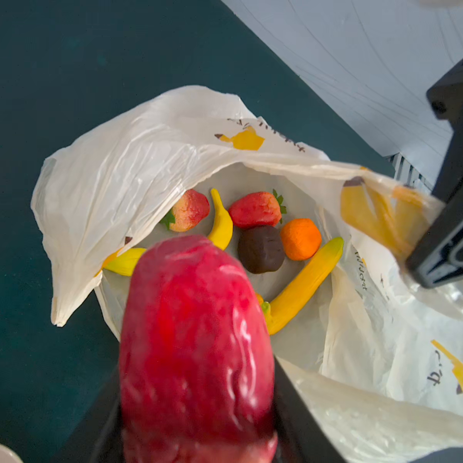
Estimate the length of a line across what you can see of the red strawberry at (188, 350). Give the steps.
Real size ≈ 4.2 cm
Edge pixels: (119, 353), (271, 347)
Size in the image = √((271 - 119)² + (353 - 347)²) = 152 px
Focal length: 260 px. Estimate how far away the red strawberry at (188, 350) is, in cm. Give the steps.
Distance = focal length · real size / size in the image = 260 · 4.2 / 152 = 7.2 cm
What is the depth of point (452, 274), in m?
0.111
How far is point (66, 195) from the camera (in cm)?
15.4
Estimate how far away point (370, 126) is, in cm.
58.5
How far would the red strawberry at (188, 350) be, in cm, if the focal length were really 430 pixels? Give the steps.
Distance = focal length · real size / size in the image = 430 · 4.2 / 152 = 11.9 cm
